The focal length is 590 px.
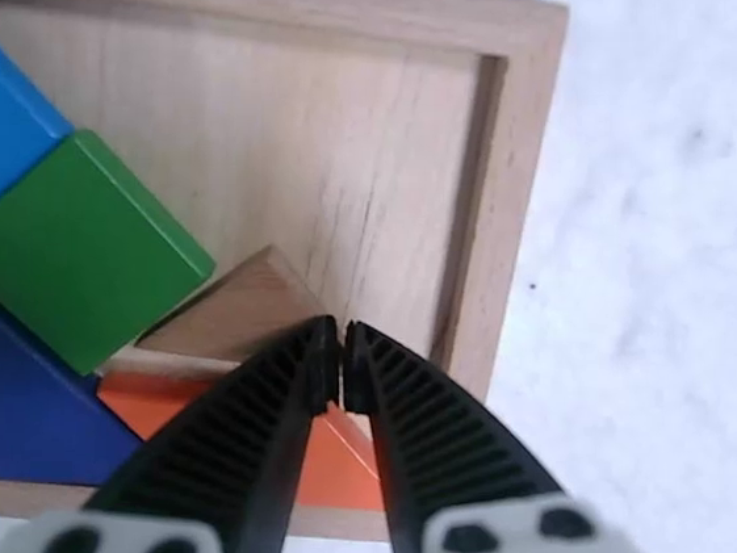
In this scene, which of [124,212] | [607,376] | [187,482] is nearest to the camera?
[187,482]

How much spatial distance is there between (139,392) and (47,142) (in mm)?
52

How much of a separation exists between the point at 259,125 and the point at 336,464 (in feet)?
0.240

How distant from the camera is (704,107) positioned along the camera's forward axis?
11.6cm

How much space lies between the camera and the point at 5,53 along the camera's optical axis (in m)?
0.110

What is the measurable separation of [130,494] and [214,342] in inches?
1.71

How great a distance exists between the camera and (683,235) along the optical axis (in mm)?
123

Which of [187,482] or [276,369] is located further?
[276,369]

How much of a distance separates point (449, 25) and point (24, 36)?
77 mm

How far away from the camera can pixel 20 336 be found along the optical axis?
119 millimetres

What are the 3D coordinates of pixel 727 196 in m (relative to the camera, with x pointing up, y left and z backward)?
(0.017, -0.074, -0.121)

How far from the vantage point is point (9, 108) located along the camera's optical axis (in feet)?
0.343

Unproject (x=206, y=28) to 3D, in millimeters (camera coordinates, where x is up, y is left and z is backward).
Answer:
(46, 30, -109)

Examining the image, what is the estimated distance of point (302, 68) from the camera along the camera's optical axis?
0.366ft

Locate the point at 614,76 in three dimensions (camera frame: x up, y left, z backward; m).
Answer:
(0.039, -0.048, -0.114)

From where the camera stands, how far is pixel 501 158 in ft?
0.368

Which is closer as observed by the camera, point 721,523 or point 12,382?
point 12,382

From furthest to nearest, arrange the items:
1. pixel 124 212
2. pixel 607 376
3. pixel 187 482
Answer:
pixel 607 376 → pixel 124 212 → pixel 187 482

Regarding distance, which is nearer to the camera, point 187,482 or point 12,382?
point 187,482

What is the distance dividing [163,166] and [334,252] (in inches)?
1.46

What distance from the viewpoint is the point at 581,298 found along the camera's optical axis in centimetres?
12.7

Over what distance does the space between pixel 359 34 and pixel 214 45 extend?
0.027m

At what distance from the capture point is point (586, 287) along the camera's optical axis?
0.413 feet
